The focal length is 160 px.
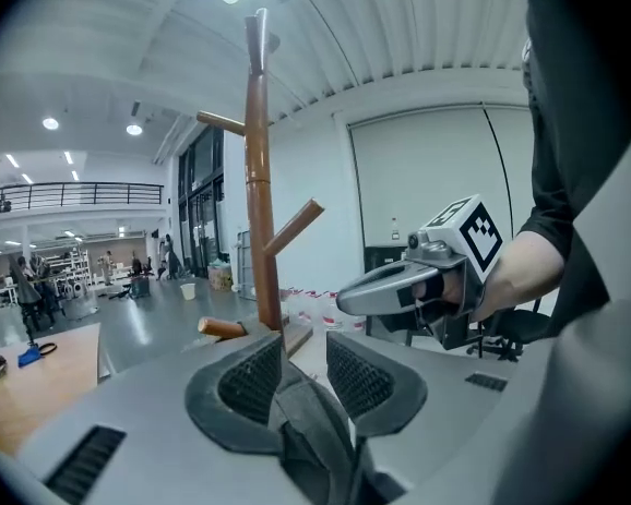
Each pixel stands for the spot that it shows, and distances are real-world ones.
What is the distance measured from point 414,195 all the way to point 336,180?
904 mm

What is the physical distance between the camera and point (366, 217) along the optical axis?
1.946 metres

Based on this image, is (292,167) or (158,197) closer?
(292,167)

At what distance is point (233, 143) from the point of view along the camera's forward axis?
8.460ft

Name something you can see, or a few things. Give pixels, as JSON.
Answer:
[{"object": "rack pole", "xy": [262, 194]}, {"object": "peg", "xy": [221, 328]}]

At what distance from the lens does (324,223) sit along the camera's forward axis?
1974 millimetres

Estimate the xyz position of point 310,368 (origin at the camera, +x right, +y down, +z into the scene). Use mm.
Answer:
(-33, 1177, 1470)

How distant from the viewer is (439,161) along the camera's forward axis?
1.492 meters

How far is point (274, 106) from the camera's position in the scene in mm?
1658

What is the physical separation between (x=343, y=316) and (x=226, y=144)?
368.8 cm

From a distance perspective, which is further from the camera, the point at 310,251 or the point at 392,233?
the point at 310,251

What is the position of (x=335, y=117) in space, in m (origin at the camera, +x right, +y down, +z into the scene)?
(0.281, -1.698, 1.727)

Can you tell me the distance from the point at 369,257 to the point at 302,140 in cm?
179.8

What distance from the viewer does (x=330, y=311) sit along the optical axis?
1896 mm

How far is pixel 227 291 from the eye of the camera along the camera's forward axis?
2743 millimetres

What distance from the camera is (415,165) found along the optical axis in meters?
1.618

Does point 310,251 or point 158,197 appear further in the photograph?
point 158,197

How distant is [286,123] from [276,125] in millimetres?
176
